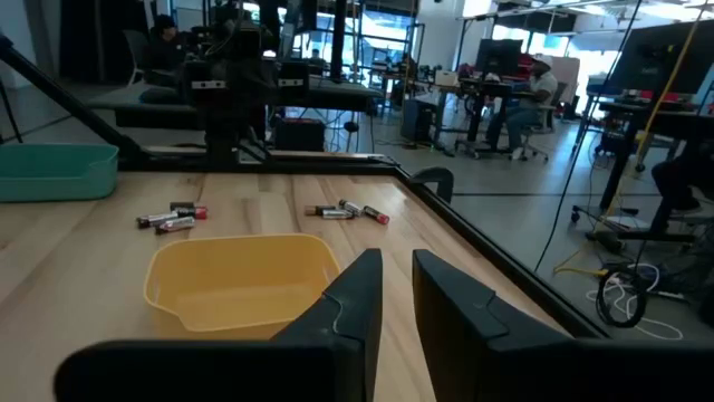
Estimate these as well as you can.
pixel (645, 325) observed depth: 1.80 metres
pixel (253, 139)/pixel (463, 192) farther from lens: Pixel (463, 192)
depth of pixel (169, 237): 0.46 metres
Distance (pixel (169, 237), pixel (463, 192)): 3.25 metres
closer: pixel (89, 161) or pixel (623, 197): Pixel (89, 161)
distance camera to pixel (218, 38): 0.55 metres
